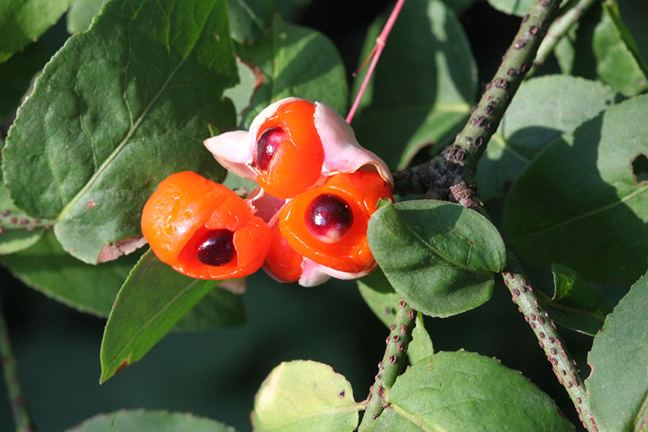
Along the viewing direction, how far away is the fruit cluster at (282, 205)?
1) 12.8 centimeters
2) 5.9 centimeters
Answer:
2
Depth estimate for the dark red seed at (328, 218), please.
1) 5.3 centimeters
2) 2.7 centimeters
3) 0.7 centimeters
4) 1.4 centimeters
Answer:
1
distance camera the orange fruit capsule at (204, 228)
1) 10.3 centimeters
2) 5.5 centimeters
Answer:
2
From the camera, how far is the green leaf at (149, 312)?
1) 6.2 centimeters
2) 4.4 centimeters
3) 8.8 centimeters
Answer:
1
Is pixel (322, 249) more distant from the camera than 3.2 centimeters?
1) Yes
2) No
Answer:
1
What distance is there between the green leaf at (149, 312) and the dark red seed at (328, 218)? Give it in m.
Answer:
0.015 meters
